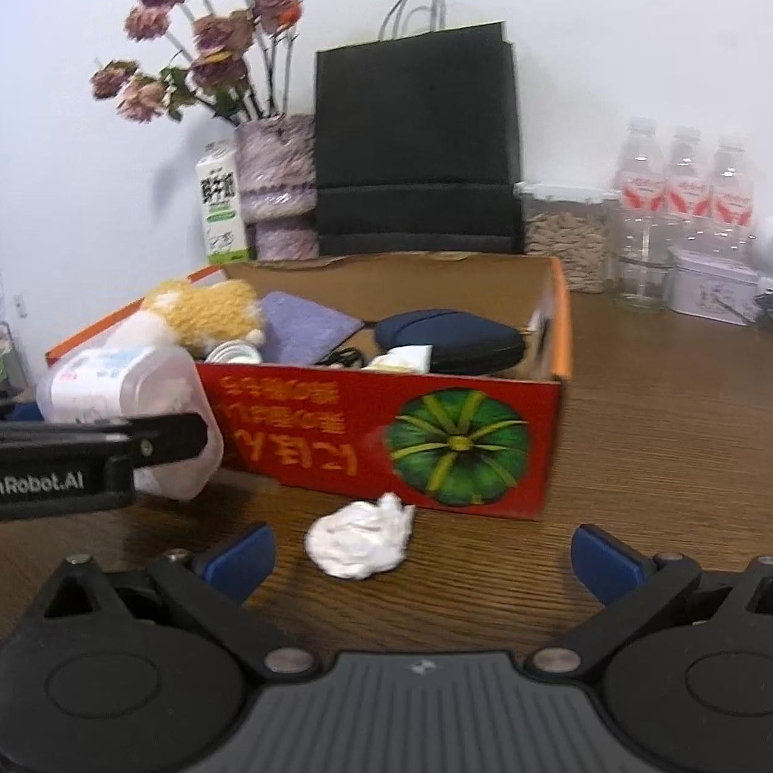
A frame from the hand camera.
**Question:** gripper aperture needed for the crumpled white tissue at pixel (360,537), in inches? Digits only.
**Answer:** 1.2

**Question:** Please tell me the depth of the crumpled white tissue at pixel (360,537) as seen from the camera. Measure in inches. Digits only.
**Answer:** 6.8

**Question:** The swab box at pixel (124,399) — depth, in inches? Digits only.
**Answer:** 5.7

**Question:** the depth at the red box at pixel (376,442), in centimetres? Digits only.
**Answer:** 19.3

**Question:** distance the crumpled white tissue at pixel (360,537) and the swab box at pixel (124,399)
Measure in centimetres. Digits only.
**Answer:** 10.7

